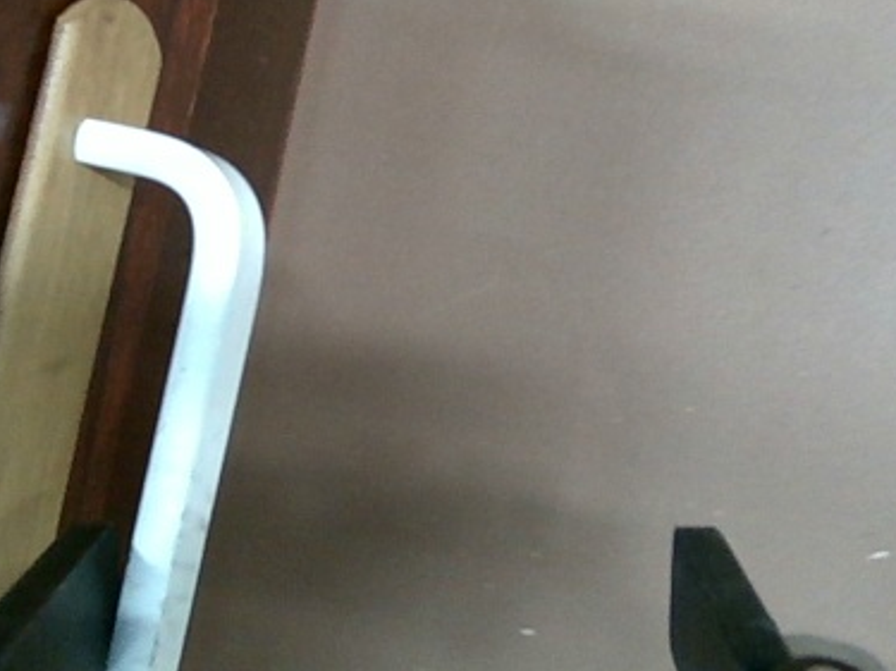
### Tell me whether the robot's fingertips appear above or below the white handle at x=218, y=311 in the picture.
Below.

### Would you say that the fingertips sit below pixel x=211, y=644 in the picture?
No.

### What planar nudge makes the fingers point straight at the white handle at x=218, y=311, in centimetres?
2.6 cm left and 5.1 cm up.

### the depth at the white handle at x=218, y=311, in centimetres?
14.0 cm.

